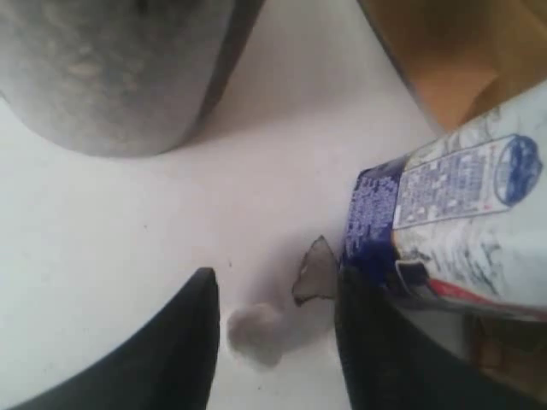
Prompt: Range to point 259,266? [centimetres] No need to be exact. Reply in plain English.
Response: The depth is 15 centimeters.

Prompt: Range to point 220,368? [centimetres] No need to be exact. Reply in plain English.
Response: The depth is 13 centimeters.

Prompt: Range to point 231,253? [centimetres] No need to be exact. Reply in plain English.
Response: The depth is 14 centimeters.

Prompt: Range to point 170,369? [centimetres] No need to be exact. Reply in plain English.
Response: The depth is 7 centimeters.

